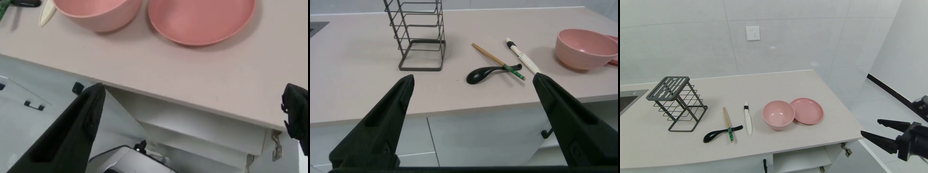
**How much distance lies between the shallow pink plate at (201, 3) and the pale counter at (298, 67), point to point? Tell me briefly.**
Just about 7.2 inches.

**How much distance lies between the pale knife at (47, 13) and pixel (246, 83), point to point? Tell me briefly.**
Just about 14.8 inches.

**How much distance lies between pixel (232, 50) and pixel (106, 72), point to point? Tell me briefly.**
Just about 7.5 inches.

